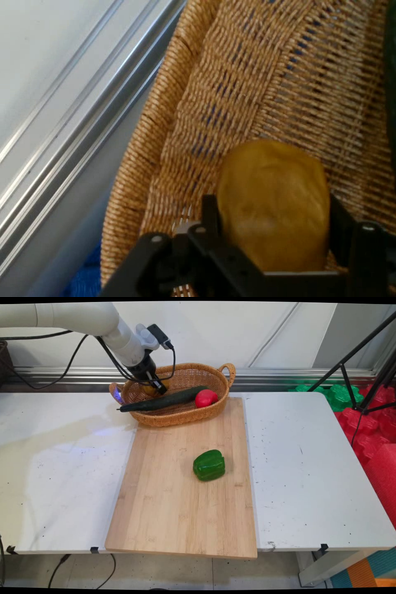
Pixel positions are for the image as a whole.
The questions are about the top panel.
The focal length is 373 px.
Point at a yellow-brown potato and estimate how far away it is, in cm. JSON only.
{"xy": [272, 200], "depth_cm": 15.3}
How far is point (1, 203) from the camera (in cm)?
34.4
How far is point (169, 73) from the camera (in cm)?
20.4
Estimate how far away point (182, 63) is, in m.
0.21
